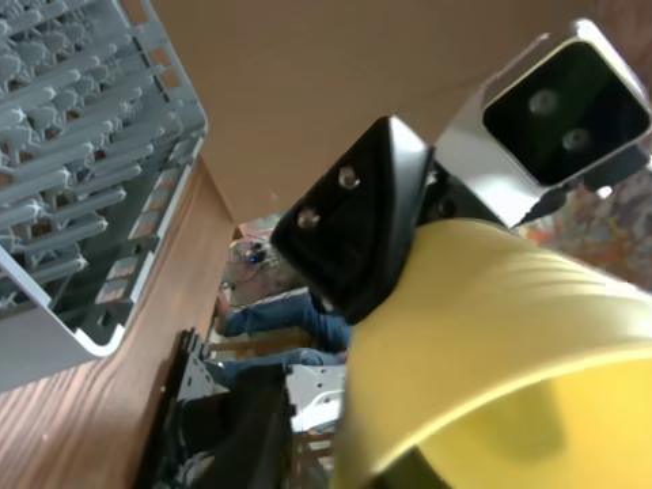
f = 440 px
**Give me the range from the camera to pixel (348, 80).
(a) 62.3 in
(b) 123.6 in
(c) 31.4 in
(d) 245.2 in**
(c) 31.4 in

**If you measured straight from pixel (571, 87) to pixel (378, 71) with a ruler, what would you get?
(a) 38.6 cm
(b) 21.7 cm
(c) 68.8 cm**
(c) 68.8 cm

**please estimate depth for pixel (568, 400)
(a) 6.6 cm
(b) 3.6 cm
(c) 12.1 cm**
(c) 12.1 cm

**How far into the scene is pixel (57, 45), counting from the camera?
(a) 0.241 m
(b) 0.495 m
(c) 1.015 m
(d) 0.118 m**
(b) 0.495 m

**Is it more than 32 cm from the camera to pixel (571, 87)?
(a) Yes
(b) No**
(b) No

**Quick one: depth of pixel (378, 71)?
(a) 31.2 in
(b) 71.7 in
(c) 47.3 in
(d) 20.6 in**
(a) 31.2 in

